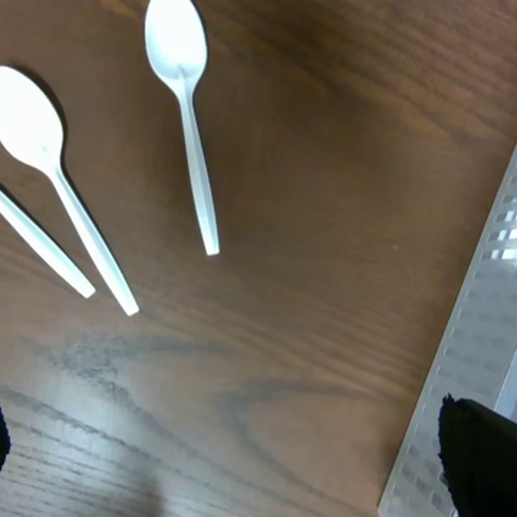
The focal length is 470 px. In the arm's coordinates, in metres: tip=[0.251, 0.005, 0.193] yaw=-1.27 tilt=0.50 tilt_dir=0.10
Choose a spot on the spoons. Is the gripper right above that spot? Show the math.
Spoons: pixel (42, 158)
Where the gripper would land: (181, 321)
Offset right in the picture ≈ -0.087 m
Offset up in the picture ≈ 0.100 m
Picture right, in the arm's axes = (cos(yaw), sin(yaw)) = (cos(-1.27), sin(-1.27)) = (0.296, -0.955)
Picture up, in the arm's axes = (-sin(yaw), cos(yaw)) = (0.955, 0.296)
Move = offset right × picture right + offset up × picture up = -0.087 × (0.296, -0.955) + 0.100 × (0.955, 0.296) = (0.070, 0.113) m
Goal = tip + move = (0.251, 0.005) + (0.070, 0.113) = (0.321, 0.118) m
Distance to move = √(0.070² + 0.113²) = 0.133 m
Lined up (within 0.02 m)? 0.133 ≥ 0.02, so no
